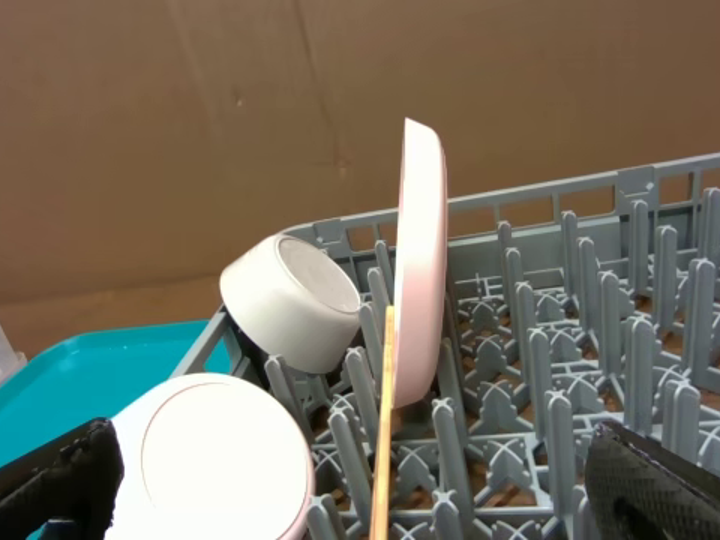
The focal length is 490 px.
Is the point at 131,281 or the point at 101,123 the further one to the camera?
the point at 131,281

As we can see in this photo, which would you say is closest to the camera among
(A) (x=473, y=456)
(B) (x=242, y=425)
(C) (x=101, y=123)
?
(B) (x=242, y=425)

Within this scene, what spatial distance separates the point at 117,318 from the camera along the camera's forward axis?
65.4cm

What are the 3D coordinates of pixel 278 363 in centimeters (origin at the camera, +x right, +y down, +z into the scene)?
(-5.1, 5.8, 30.1)

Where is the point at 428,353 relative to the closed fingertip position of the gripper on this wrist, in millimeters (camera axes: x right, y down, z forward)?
(37, 8, 155)

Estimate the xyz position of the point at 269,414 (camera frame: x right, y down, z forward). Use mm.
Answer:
(-47, 75, 252)

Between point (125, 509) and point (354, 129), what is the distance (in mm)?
473

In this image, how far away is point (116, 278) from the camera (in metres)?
0.754

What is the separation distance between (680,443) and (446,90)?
1.398 feet

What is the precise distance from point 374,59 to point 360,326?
0.325 m

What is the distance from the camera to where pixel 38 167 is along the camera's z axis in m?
0.687

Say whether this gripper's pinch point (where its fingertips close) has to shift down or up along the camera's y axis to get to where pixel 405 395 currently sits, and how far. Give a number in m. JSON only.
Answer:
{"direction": "down", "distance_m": 0.032}

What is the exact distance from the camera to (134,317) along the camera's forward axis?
0.646 m

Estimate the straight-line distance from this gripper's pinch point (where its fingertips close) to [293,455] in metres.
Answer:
0.160

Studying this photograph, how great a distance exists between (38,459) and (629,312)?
325 mm

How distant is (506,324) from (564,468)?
0.647 feet

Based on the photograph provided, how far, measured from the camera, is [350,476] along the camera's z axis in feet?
0.847

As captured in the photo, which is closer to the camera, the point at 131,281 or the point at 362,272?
the point at 362,272

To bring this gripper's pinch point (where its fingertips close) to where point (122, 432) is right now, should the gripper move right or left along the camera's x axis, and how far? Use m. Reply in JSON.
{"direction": "left", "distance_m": 0.109}

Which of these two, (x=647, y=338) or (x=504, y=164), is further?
(x=504, y=164)

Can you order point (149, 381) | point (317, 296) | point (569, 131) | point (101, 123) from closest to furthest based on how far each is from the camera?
point (317, 296) → point (149, 381) → point (569, 131) → point (101, 123)

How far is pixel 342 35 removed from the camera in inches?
20.90

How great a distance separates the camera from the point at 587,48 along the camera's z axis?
49.7cm

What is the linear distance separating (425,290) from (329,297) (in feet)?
0.402

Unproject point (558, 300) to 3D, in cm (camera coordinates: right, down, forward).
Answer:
(17.2, 2.7, 42.3)

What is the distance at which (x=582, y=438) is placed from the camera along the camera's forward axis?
0.952 ft

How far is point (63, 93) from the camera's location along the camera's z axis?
0.625m
